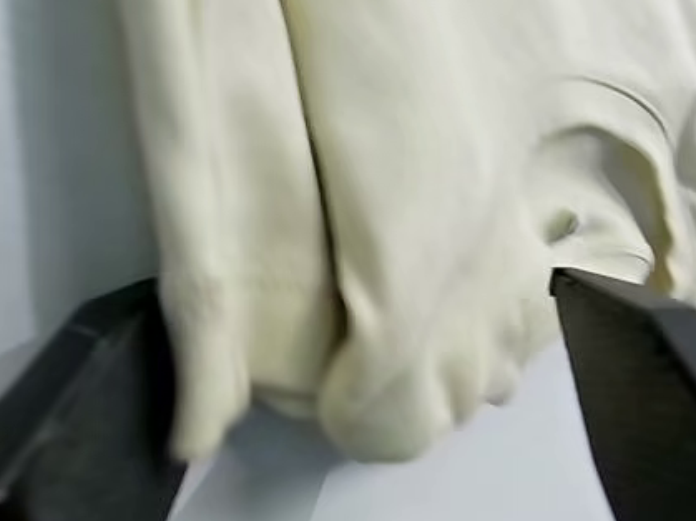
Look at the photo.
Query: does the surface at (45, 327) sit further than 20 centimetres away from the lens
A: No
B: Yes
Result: A
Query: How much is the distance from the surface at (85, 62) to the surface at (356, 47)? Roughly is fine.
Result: 4 centimetres
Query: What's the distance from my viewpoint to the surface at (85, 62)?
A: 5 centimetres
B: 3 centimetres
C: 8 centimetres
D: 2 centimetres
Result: C
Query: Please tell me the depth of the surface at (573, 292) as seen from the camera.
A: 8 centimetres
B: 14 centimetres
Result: A
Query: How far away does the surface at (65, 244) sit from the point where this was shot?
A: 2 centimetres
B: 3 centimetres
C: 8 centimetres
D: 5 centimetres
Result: C
